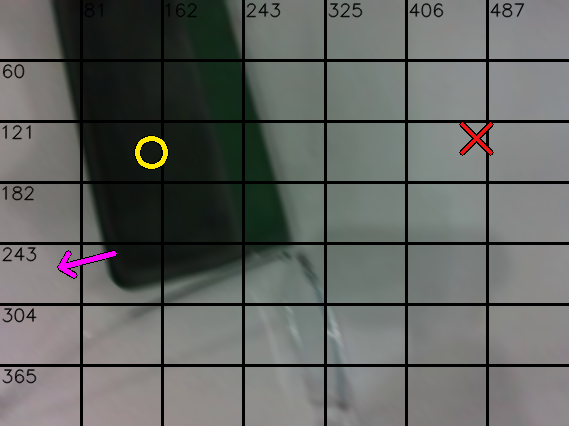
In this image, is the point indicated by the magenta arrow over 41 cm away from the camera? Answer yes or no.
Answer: No.
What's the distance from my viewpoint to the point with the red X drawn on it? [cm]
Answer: 34.8 cm.
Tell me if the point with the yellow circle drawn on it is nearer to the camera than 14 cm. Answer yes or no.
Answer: No.
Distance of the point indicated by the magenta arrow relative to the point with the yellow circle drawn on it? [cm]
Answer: 7.2 cm.
